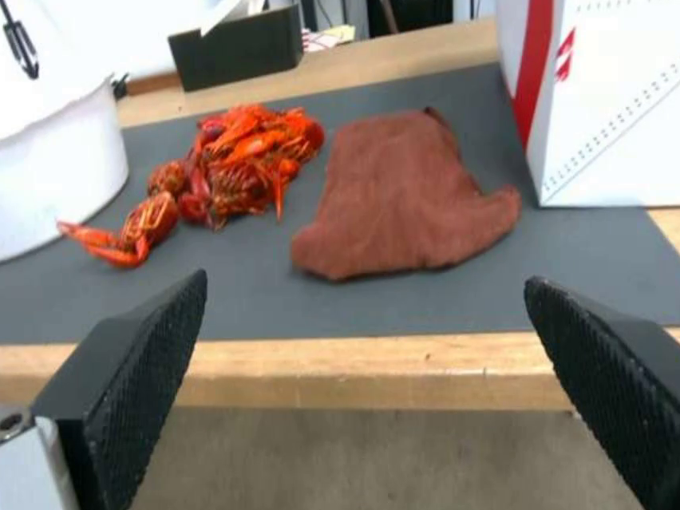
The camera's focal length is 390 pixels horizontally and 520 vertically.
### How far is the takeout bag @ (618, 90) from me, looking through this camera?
Around 0.249 meters.

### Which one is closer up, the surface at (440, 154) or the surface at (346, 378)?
The surface at (346, 378).

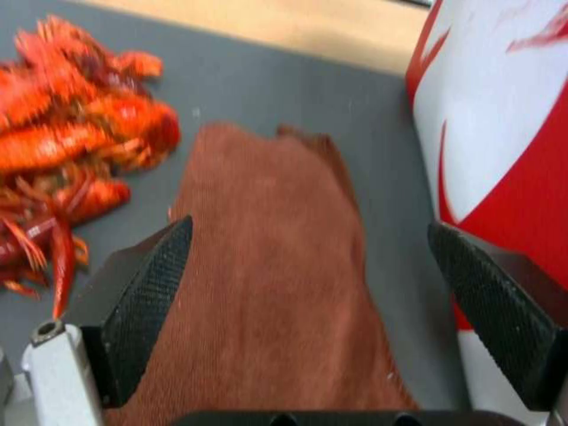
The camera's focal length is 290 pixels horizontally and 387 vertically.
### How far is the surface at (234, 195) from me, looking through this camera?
Around 0.175 meters.

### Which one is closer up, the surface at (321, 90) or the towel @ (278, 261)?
The towel @ (278, 261).

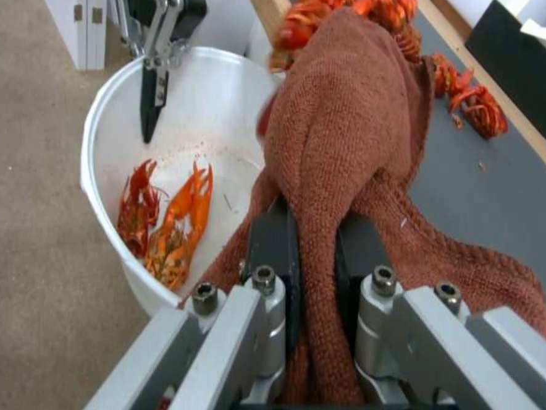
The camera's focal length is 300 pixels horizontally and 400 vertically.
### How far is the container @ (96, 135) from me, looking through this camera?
Around 0.233 meters.

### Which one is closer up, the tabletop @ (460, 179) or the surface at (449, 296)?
The surface at (449, 296).

